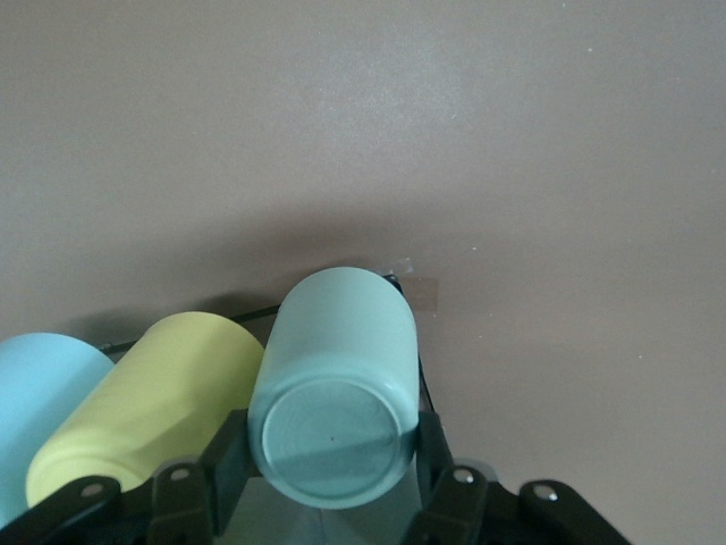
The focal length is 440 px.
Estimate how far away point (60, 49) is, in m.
0.25
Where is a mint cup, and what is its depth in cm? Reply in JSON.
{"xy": [340, 375], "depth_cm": 13.3}
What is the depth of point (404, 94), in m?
0.26
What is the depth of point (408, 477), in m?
0.23
